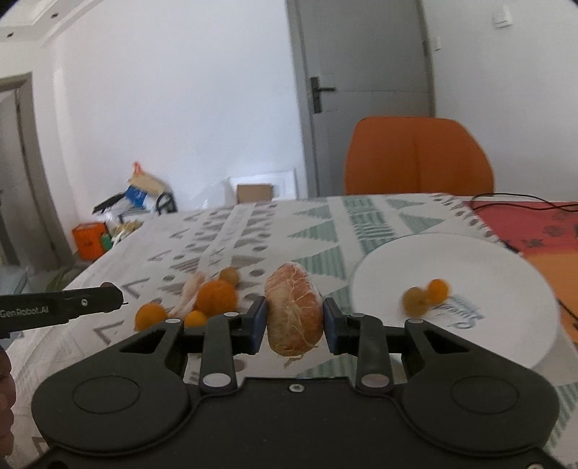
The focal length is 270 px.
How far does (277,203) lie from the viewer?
1.840ft

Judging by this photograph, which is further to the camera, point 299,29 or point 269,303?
point 299,29

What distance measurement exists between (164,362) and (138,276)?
35.6cm

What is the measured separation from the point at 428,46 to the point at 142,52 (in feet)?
6.571

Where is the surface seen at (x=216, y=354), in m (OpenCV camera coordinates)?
(-0.023, 0.032, 0.068)

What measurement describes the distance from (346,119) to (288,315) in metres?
1.668

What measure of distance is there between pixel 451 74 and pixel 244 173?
57.92 inches

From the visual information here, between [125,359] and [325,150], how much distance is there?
5.665 ft

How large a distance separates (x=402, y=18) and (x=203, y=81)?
1385 millimetres

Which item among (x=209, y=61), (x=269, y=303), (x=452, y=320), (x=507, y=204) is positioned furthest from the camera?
(x=209, y=61)

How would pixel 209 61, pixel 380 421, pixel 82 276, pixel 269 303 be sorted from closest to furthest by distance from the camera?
1. pixel 380 421
2. pixel 269 303
3. pixel 82 276
4. pixel 209 61

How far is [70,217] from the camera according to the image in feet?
6.523

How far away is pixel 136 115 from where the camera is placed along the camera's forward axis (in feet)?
5.321

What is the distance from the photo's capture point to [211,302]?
0.841 feet

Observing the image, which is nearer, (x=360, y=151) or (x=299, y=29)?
(x=360, y=151)

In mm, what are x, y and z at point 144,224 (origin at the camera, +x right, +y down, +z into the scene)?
(-364, -33, 570)

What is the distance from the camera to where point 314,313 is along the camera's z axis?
122 millimetres

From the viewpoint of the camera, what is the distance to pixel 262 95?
154.1cm

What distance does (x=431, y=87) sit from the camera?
139.0 cm

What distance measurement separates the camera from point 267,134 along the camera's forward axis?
165.4 cm

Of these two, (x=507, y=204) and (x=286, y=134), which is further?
(x=286, y=134)

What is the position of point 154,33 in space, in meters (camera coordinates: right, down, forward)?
(-1.045, -1.495, 1.325)

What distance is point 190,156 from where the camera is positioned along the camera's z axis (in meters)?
1.749
